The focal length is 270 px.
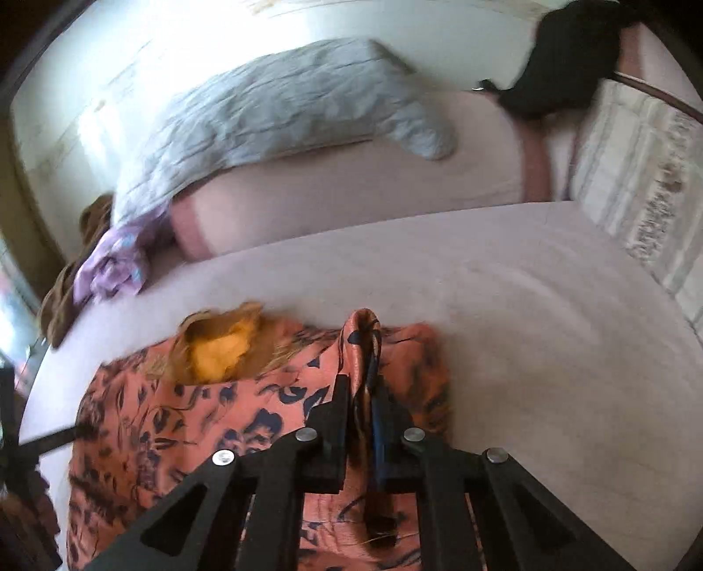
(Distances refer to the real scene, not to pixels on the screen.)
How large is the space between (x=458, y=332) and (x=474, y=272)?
0.10 meters

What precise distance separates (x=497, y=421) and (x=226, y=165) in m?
0.47

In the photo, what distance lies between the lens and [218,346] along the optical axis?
0.26 meters

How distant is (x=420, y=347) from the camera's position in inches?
8.24

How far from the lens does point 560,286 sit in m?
0.26

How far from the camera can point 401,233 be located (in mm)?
384

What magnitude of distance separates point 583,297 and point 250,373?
38.3cm

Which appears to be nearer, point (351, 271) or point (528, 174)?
point (351, 271)

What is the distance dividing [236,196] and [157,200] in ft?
0.50

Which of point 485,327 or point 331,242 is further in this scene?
point 331,242

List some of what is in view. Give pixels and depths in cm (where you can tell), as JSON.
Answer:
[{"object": "pink bolster", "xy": [352, 189], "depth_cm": 40.2}, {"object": "grey quilted blanket", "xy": [273, 110], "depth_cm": 28.3}, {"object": "striped pillow", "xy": [636, 183]}]

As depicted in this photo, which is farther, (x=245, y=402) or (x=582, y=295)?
(x=582, y=295)

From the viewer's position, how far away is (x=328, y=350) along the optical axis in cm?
19.5

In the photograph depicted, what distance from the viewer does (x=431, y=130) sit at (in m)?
0.33

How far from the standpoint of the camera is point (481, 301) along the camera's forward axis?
0.862 ft

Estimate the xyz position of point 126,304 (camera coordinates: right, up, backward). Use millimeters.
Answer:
(-442, 4, -373)

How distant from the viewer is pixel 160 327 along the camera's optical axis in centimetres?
31.5

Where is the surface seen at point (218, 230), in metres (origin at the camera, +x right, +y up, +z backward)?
(-0.251, 0.137, -0.427)
